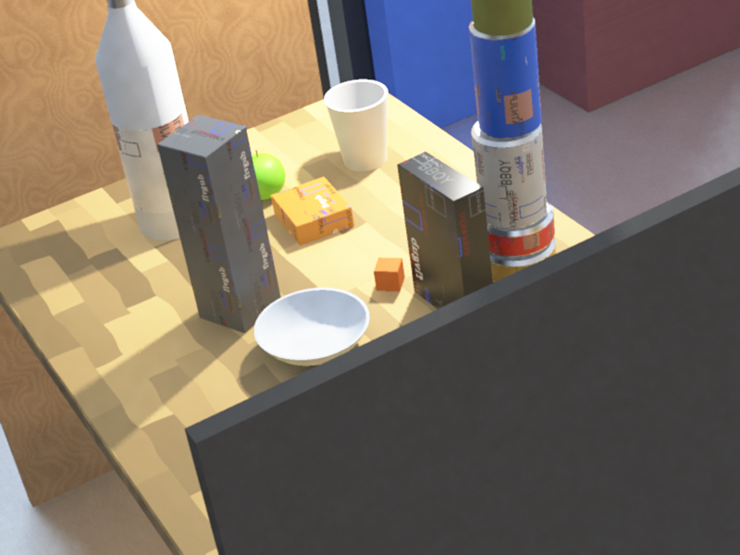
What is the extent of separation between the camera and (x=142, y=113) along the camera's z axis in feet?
5.43

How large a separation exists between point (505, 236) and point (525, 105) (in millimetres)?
156

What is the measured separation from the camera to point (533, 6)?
3107 millimetres

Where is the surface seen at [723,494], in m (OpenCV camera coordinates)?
(0.344, 0.211, 1.406)

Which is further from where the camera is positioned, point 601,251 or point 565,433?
point 565,433

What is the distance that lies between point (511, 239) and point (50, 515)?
1067 mm

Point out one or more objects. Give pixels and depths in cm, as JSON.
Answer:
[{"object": "can", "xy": [511, 178], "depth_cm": 151.6}, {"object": "bowl", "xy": [312, 326], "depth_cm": 157.4}]

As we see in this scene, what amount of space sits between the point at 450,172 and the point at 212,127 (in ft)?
0.83

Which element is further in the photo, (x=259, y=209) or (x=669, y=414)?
(x=259, y=209)

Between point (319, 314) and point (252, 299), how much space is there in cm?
7.5

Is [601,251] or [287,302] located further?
[287,302]

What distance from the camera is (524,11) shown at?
1.42 metres

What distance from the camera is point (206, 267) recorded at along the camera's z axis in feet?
5.11

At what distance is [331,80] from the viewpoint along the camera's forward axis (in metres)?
3.36

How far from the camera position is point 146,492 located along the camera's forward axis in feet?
4.59

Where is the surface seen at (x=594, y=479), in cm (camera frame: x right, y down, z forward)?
(20.0, 18.0, 128.7)

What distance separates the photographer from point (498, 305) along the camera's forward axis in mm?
1122

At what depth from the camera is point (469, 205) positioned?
4.771ft
